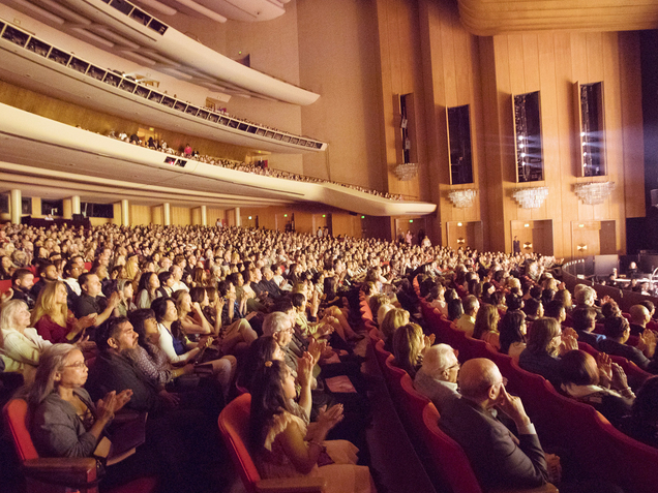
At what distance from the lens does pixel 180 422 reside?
1895 millimetres

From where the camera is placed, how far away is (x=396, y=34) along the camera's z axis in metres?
18.2

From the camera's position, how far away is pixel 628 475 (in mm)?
1483

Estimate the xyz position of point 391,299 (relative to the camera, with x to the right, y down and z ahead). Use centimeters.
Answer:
(73, 61, 498)

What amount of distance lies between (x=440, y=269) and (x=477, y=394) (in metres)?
8.98

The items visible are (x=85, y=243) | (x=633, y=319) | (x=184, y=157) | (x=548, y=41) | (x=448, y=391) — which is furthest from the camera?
(x=548, y=41)

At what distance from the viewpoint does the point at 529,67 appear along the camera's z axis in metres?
15.0

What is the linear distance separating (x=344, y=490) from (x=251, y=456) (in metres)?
0.36

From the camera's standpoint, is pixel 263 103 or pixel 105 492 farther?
pixel 263 103

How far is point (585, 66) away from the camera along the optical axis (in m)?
14.5

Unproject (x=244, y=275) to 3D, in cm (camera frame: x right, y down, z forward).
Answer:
(-95, 33, 483)

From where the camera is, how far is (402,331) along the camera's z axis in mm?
2449

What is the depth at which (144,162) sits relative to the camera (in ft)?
35.9

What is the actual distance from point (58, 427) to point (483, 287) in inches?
179

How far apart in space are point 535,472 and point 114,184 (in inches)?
549

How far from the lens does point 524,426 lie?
1.45 m

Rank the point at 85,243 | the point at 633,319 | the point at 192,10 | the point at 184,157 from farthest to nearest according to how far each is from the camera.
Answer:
the point at 192,10
the point at 184,157
the point at 85,243
the point at 633,319

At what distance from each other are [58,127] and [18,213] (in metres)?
5.63

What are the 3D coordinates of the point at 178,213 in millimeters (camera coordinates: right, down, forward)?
(-6990, -1542, 19821)

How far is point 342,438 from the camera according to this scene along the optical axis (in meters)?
2.24

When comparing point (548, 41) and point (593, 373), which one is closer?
point (593, 373)

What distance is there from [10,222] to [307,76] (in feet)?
45.1

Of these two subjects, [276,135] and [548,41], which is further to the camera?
[276,135]
